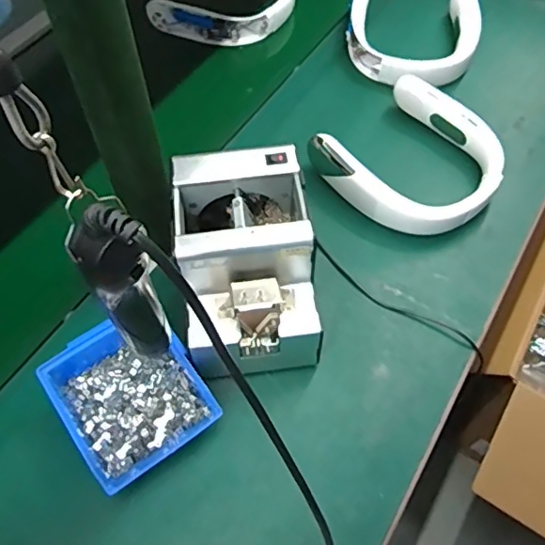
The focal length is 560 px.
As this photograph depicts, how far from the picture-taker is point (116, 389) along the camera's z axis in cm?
55.1

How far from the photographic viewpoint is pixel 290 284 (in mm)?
538

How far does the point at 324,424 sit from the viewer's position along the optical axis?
21.57 inches

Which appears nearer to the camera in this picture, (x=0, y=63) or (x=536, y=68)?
(x=0, y=63)

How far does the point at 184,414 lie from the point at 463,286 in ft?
1.110

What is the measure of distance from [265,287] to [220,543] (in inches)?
9.16

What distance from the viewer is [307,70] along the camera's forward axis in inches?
33.06

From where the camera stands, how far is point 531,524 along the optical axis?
94.2 centimetres

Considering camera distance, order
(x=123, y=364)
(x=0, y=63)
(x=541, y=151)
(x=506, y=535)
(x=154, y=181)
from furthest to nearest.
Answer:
(x=506, y=535), (x=541, y=151), (x=123, y=364), (x=154, y=181), (x=0, y=63)

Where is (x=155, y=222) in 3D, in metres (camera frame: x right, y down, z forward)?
(-0.109, -0.047, 0.513)

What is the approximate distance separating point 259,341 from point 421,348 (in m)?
0.186

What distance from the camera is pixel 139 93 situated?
0.454 metres

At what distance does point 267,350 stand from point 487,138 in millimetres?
407

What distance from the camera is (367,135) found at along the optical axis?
2.575 ft

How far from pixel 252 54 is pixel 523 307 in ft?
2.218

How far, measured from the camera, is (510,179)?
740 millimetres

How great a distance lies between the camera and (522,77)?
0.832 m

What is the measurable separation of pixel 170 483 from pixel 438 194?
47.3 cm

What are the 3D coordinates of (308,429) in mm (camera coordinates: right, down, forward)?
(35, 152, 545)

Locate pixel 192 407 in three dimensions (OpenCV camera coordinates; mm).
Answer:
(-77, 129, 537)

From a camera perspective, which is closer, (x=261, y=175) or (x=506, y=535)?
(x=261, y=175)

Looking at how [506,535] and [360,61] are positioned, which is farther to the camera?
[506,535]

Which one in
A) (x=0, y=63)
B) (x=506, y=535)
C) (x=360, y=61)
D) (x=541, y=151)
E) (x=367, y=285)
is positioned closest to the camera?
(x=0, y=63)
